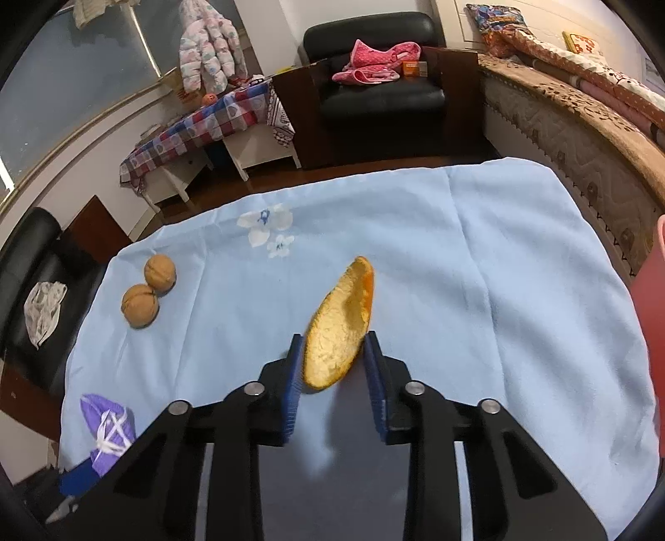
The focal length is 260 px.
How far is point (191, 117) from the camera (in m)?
1.05
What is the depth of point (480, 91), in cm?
76.7
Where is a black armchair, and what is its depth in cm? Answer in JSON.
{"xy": [378, 83], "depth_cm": 94.6}
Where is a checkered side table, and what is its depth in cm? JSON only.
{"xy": [200, 129], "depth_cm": 108.7}
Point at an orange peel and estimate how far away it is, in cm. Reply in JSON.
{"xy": [339, 329], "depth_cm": 12.8}
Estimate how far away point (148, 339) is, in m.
0.17
